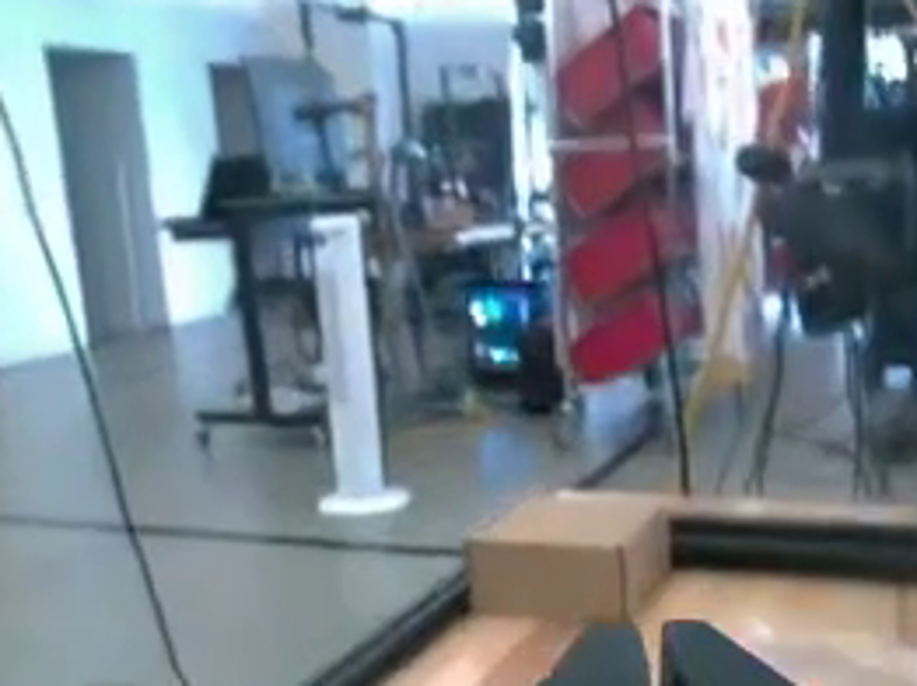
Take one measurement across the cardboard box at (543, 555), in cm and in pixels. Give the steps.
Real size: about 13.1 cm
Edge pixels: (467, 551), (666, 562)
Apparent size = sqrt((666 - 467)^2 + (562 - 551)^2) = 199 px
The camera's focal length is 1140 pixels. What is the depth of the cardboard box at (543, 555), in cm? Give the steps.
Depth = focal length * real size / apparent size = 1140 * 13.1 / 199 = 75.0 cm
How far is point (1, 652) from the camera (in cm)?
265.4
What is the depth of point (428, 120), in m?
4.533
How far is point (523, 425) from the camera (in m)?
4.673
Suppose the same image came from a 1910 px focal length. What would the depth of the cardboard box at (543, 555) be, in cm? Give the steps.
Depth = focal length * real size / apparent size = 1910 * 13.1 / 199 = 125.7 cm
